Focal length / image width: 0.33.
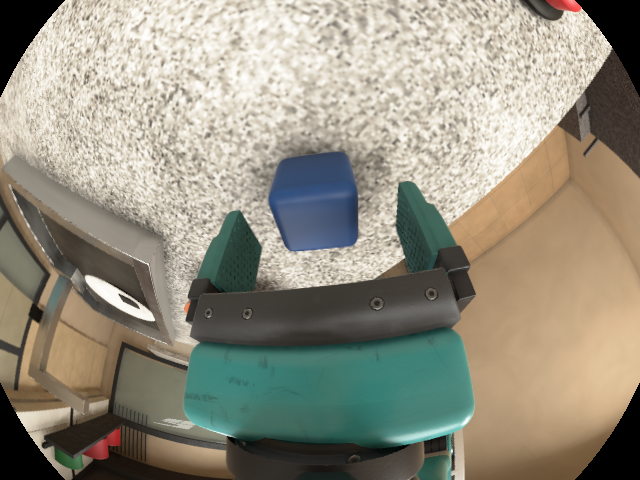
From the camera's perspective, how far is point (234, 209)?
190 mm

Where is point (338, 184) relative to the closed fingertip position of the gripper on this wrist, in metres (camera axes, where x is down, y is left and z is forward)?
(-0.017, -0.009, -0.016)

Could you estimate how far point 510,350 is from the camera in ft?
3.509

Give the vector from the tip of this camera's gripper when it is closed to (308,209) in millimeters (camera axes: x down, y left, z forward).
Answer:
(-4, 8, -9)

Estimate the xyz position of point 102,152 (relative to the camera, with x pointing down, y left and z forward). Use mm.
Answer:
(-90, 224, 120)

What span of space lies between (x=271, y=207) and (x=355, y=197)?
0.163 feet

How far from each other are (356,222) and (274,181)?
0.058 metres

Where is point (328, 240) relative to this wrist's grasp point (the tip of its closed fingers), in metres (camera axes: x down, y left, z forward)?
(0.014, -0.005, 0.011)

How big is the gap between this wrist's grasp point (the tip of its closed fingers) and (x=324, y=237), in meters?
0.015

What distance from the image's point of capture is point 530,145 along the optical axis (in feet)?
0.395

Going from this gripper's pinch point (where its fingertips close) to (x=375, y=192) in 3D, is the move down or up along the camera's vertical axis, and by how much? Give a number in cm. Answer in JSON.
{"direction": "up", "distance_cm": 2.8}

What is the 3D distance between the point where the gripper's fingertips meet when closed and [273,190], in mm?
34

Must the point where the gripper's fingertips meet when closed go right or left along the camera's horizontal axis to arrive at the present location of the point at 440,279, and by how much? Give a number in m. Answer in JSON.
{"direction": "right", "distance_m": 0.038}

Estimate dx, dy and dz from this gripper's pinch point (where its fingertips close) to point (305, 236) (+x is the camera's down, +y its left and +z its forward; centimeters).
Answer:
(1.1, 1.0, 0.8)

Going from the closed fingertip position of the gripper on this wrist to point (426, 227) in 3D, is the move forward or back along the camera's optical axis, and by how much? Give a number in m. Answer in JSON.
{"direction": "back", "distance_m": 0.046}

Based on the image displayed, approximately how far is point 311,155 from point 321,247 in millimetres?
66

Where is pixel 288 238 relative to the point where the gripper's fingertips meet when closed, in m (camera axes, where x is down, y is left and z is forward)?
(0.013, 0.022, 0.010)

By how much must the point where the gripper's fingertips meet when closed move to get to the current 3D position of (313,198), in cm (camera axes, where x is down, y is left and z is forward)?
(-1.0, 0.5, -1.4)

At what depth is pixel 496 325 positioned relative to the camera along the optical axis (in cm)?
128.9

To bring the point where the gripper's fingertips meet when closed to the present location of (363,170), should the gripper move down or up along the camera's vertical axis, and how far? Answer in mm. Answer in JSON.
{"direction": "up", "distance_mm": 43}
